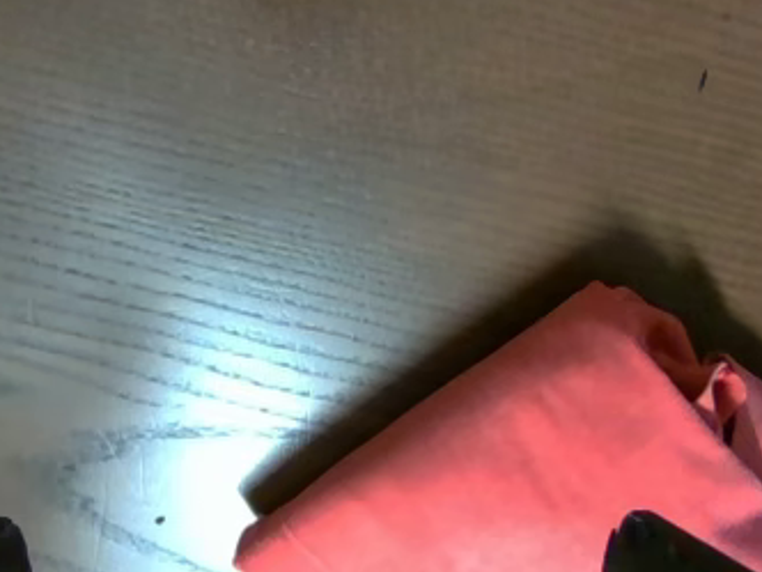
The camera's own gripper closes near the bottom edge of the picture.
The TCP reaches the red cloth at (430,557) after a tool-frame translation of 3.8 centimetres to the right, 11.9 centimetres down and 11.5 centimetres forward.
